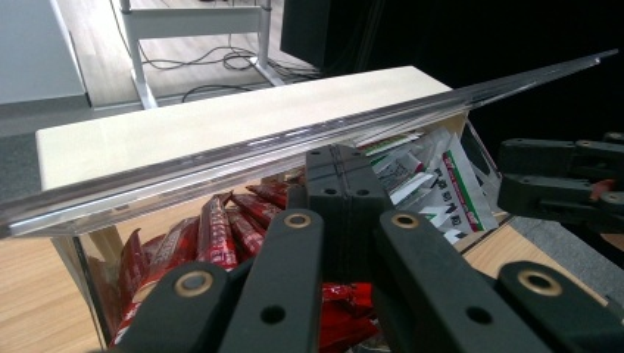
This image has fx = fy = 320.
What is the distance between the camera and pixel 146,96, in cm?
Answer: The camera is 168 centimeters from pixel 146,96.
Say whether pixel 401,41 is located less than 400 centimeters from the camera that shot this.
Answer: yes
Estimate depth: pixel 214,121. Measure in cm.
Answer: 18 centimeters.
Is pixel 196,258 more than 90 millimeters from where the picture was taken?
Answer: yes
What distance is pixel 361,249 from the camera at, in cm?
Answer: Its depth is about 9 centimeters.
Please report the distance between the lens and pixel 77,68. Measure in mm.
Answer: Close to 1497 millimeters.
